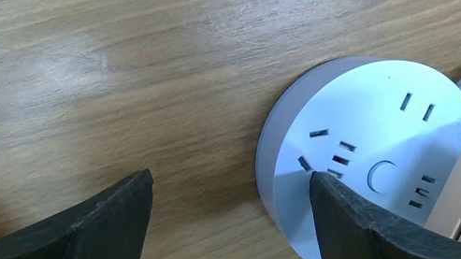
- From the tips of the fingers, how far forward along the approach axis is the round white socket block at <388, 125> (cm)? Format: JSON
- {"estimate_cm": 1.8}
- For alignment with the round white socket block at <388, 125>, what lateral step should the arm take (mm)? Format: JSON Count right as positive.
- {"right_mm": 66}
